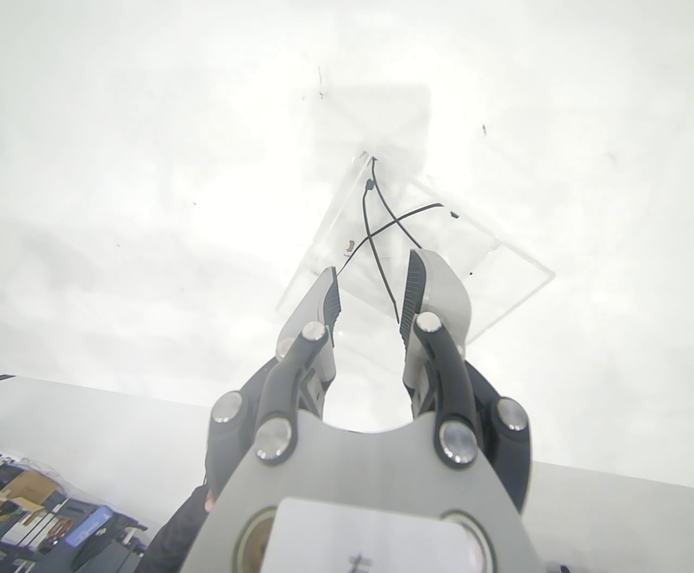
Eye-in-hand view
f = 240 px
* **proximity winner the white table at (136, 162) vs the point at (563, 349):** The white table at (136, 162).
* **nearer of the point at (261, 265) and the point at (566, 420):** The point at (261, 265).
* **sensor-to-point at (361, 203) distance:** 13.6 cm.
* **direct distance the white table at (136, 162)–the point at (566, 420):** 36.2 cm.
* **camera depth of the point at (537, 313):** 15.6 cm.
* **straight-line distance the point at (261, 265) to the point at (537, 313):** 18.6 cm.
